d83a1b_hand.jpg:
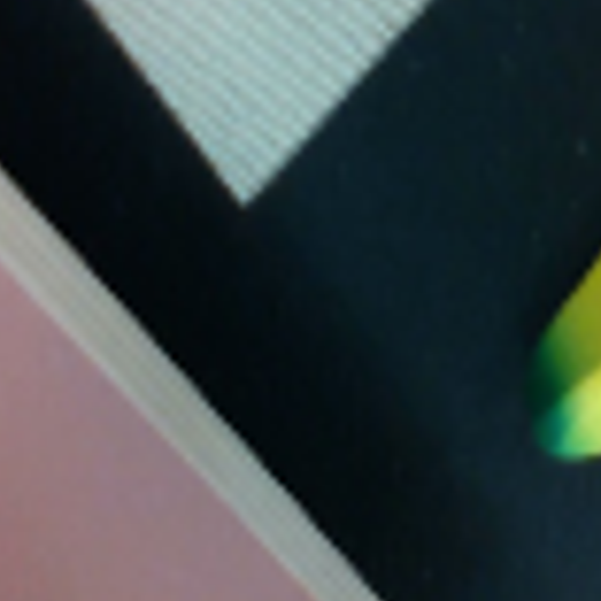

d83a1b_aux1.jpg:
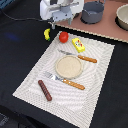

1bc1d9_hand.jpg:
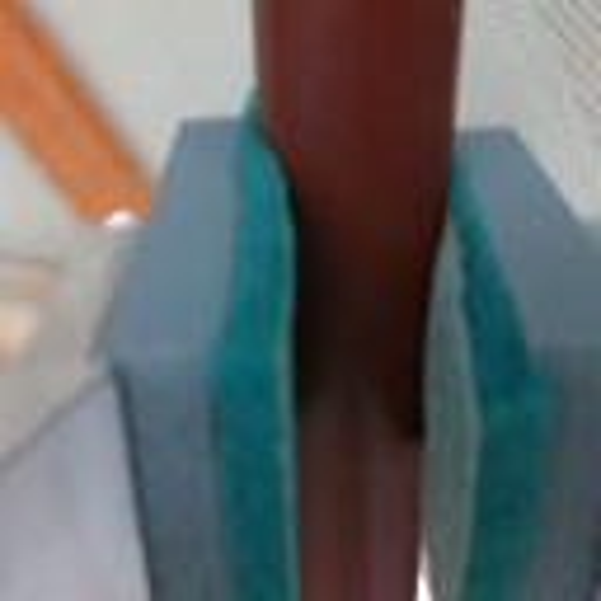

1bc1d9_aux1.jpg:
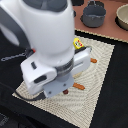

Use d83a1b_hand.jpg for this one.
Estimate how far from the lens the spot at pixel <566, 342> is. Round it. approx. 6 inches
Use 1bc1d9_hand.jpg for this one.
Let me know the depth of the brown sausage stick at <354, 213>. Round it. approx. 3 inches
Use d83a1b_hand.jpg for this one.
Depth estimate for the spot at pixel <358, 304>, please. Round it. approx. 7 inches
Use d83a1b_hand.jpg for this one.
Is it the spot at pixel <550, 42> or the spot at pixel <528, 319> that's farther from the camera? the spot at pixel <528, 319>
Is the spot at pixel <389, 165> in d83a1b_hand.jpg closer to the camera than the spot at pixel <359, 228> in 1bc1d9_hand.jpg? no
